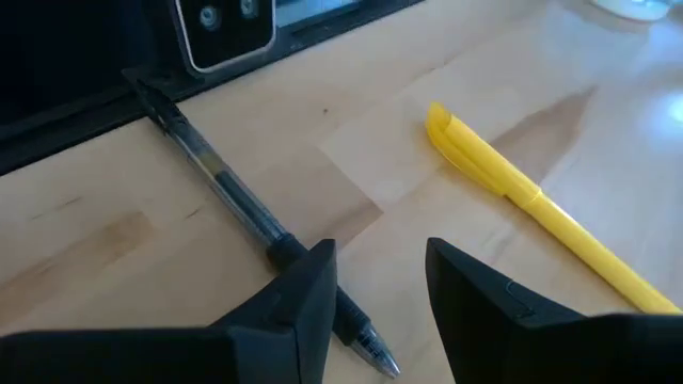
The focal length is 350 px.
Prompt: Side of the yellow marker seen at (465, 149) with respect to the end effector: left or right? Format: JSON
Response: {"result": "right"}

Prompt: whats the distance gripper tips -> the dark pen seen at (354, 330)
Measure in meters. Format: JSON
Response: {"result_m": 0.025}

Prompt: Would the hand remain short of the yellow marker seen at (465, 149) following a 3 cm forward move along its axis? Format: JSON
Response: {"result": true}

